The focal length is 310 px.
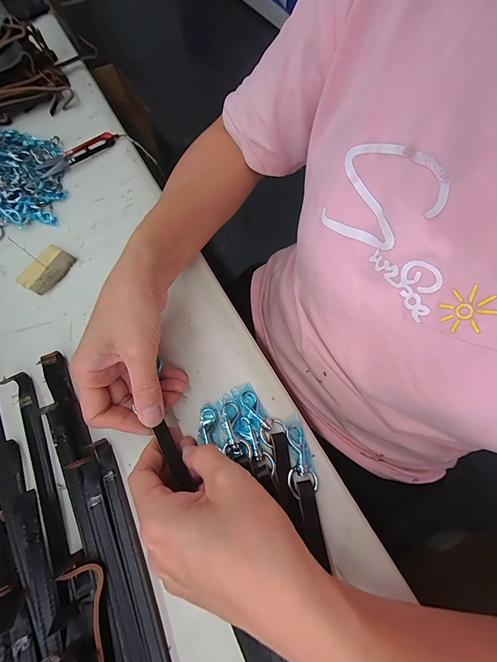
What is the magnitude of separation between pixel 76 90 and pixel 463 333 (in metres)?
0.587

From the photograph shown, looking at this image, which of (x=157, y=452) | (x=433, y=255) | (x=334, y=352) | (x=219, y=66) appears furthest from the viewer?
(x=219, y=66)

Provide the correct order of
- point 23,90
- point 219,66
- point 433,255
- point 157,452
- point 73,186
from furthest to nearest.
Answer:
point 219,66 → point 23,90 → point 73,186 → point 157,452 → point 433,255

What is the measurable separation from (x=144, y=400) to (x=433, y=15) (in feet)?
0.961

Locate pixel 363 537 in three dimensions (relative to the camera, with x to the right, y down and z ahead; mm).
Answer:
(80, 145, 230)

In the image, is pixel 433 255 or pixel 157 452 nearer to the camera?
pixel 433 255

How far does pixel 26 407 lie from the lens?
267 millimetres

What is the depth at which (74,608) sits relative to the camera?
0.213 meters

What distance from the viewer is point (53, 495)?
256mm

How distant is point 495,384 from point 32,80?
2.104 ft

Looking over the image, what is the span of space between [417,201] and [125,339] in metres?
0.216

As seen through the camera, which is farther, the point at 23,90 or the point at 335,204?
the point at 23,90

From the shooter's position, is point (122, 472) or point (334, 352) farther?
point (334, 352)

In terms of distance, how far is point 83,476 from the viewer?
23.9cm

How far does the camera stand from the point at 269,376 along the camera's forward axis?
27.7 cm

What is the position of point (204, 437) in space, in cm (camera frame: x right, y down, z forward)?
(-3.6, 8.6, 25.5)

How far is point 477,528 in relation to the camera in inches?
31.21

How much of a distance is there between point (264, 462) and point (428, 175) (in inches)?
8.99

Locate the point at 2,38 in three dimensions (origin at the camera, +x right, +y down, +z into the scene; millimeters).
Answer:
(-346, -413, 395)

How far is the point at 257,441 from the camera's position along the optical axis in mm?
250

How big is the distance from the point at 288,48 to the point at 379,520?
1069 mm

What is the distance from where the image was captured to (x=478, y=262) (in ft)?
0.612

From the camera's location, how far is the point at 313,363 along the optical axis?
0.339 meters
